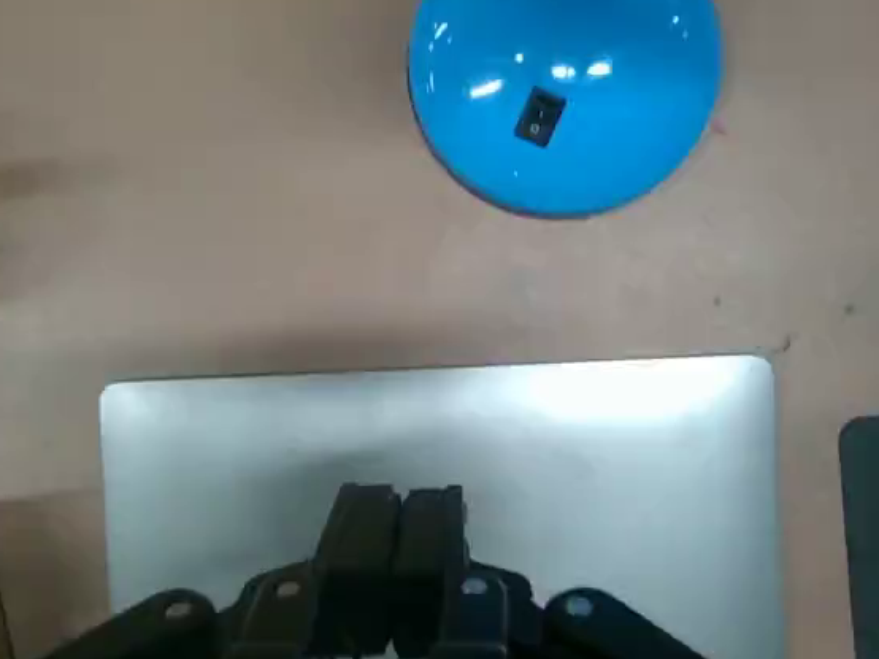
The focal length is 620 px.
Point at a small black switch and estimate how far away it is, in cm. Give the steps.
Pixel: (541, 113)
Edges: (529, 140), (550, 93)
Size in pixels = √((550 − 529)² + (140 − 93)²) = 51 px
True size ≈ 1.9 cm
Depth = focal length × true size / size in pixels = 620 × 1.9 / 51 = 23.1 cm
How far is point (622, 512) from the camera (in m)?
0.277
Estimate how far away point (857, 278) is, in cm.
27.9
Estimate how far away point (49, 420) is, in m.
0.290
